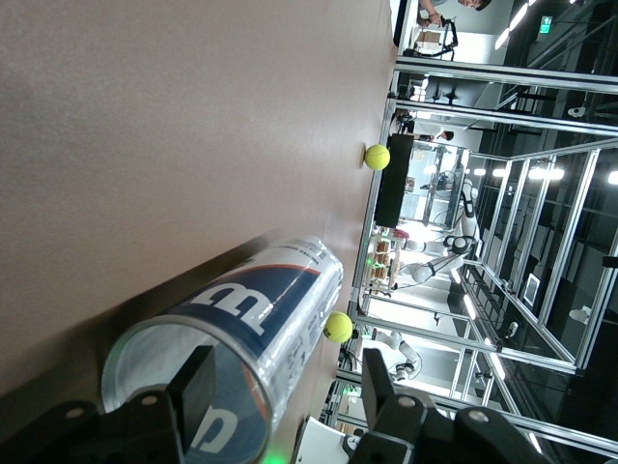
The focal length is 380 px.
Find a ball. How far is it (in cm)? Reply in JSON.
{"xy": [338, 329], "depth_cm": 81.5}
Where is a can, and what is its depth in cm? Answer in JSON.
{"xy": [263, 313], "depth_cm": 17.0}
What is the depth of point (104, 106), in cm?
12.9
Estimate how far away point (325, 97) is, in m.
0.451
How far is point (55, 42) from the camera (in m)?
0.108
